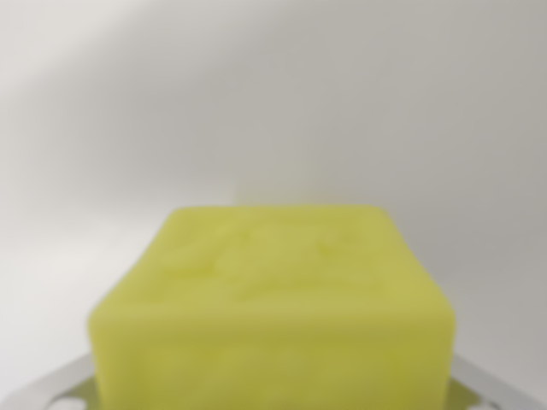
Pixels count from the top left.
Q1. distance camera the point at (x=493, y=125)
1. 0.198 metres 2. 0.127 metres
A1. 2

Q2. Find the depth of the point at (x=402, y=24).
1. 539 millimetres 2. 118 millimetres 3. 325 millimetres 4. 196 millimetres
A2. 2

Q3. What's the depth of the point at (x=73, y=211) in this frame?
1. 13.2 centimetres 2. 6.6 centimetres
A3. 1

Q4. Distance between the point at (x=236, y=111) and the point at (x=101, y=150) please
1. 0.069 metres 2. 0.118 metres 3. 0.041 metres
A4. 3

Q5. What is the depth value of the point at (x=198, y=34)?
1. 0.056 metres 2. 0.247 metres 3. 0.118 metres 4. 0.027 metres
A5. 3

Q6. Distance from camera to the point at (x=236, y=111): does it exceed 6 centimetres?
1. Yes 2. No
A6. 1

